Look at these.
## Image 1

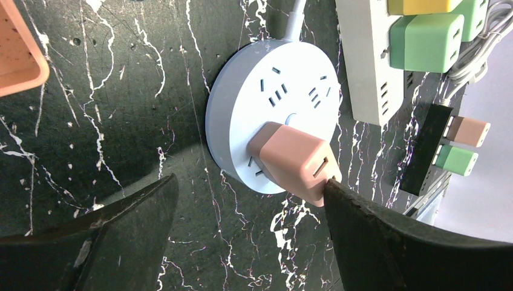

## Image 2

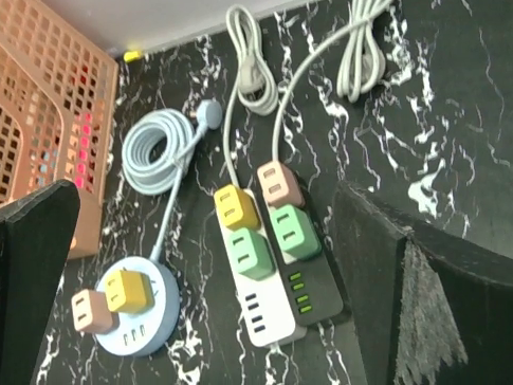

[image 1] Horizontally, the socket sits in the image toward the right.
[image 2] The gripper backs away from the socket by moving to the right.
